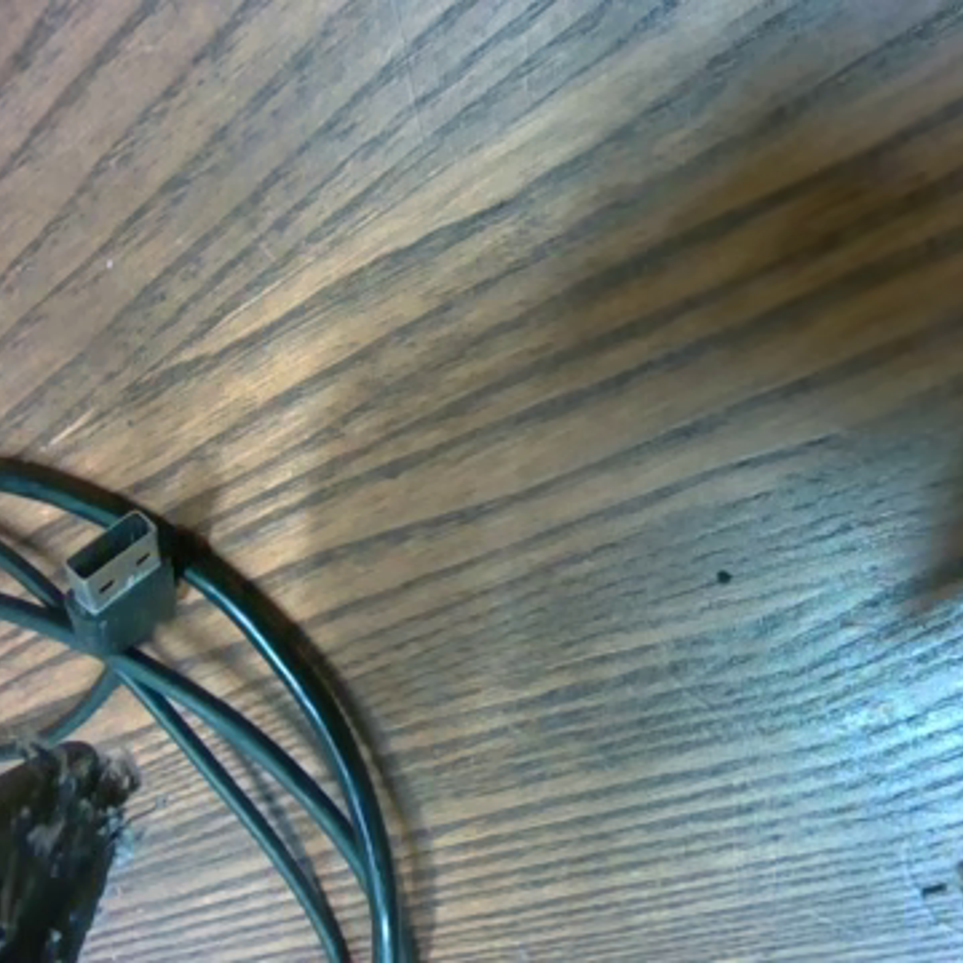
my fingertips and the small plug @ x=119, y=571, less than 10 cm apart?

yes

